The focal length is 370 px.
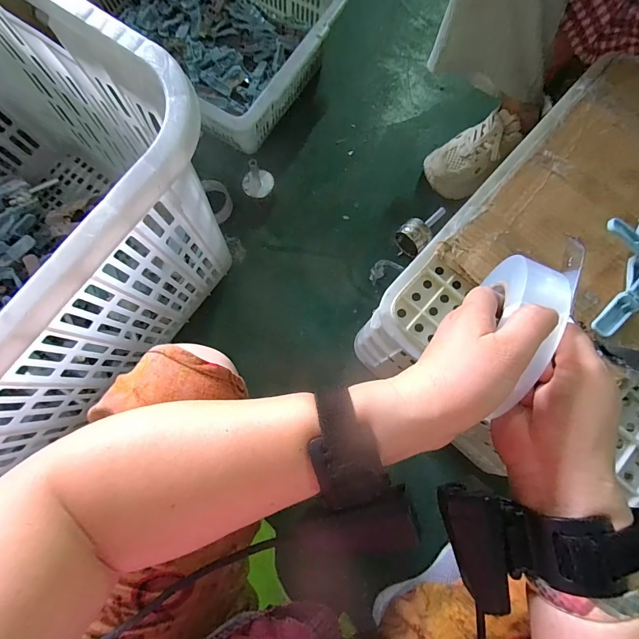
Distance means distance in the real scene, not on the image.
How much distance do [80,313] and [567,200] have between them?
1.866 feet

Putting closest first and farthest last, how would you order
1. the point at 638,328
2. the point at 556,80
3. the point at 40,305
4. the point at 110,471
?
the point at 110,471, the point at 40,305, the point at 638,328, the point at 556,80

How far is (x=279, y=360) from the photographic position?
68.4cm

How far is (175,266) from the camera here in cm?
50.8

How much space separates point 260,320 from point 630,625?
603 millimetres

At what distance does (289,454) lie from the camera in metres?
0.192

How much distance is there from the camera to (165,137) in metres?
0.328

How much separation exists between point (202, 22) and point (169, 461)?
0.957 metres

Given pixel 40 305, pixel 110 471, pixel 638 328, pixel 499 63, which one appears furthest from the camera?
pixel 499 63

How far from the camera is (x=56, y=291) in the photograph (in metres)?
0.305

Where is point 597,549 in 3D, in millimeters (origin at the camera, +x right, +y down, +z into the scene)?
(141, 116, 185)

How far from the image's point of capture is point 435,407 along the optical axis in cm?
19.3

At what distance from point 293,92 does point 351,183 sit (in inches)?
9.27

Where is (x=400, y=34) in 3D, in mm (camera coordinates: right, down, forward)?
(194, -680, 875)

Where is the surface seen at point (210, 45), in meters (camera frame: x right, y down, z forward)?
(-0.236, -0.594, 0.794)

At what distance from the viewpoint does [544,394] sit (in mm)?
219

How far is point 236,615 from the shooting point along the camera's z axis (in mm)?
333

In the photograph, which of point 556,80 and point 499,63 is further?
point 556,80

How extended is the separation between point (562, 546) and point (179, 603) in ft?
0.857

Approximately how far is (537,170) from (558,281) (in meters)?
0.272

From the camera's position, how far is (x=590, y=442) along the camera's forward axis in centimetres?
19.8

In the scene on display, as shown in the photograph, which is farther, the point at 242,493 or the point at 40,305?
the point at 40,305

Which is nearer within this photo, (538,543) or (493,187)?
(538,543)
